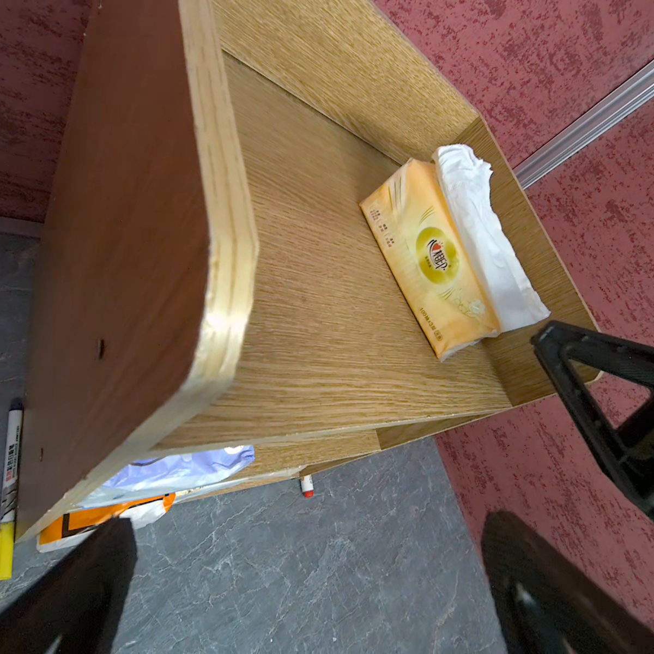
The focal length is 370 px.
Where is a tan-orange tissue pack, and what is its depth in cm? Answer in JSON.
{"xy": [406, 207], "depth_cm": 26.0}
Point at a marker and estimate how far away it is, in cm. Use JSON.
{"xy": [6, 525], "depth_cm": 31.6}
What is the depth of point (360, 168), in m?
0.321
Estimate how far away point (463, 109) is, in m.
0.353
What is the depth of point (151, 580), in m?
0.371
